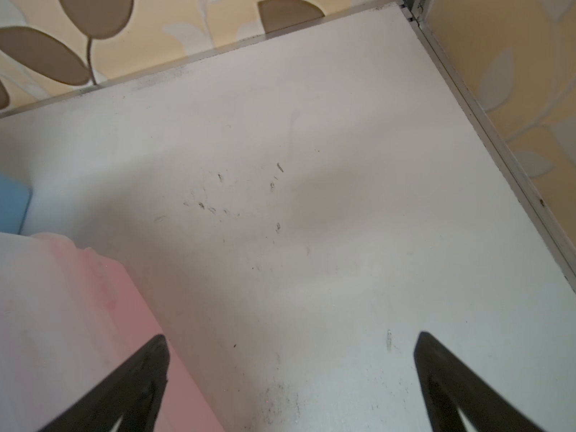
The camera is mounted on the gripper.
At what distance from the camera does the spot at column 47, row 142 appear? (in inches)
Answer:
12.7 in
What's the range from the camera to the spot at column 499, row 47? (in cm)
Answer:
28.5 cm
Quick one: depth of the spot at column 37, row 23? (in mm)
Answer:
289 mm
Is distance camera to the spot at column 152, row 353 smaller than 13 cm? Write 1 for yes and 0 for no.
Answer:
1
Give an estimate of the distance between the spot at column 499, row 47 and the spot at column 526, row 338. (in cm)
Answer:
29.3 cm
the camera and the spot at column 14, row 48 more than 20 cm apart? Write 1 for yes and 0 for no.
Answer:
1
